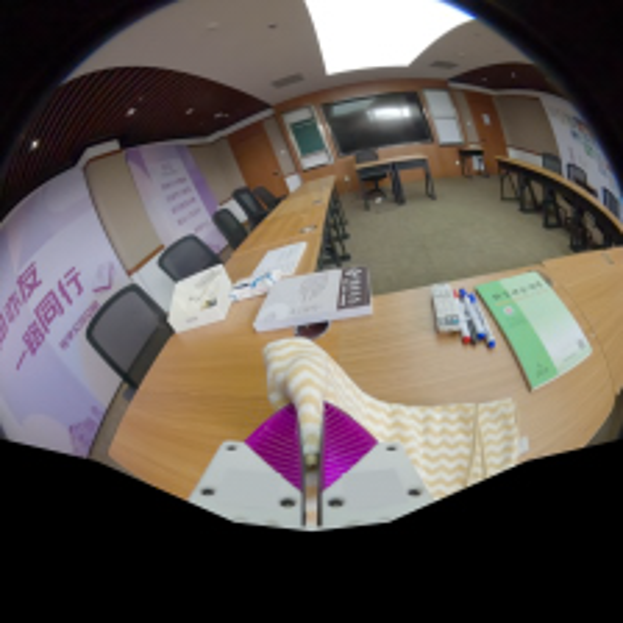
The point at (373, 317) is 0 millimetres above the table.
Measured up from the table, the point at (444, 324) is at 25 millimetres.
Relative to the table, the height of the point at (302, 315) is 24 millimetres.
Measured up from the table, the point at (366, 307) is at 19 millimetres.
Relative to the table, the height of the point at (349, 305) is 24 millimetres.
